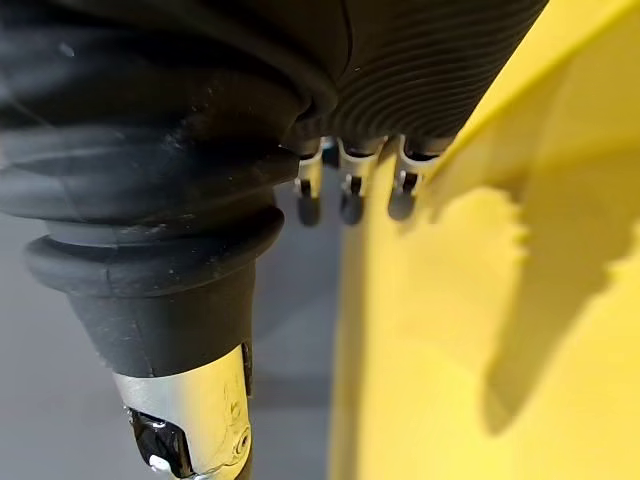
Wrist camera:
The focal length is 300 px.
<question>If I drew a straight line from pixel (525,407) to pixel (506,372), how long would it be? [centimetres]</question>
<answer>1.2 centimetres</answer>
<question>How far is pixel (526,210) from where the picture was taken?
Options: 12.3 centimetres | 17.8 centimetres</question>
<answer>12.3 centimetres</answer>
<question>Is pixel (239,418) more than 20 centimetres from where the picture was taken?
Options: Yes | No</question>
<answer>No</answer>
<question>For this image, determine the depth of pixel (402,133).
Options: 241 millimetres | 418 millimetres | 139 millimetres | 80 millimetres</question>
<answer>80 millimetres</answer>
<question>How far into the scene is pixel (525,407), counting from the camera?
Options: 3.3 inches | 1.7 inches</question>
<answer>3.3 inches</answer>
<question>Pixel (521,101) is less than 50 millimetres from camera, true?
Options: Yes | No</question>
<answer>No</answer>
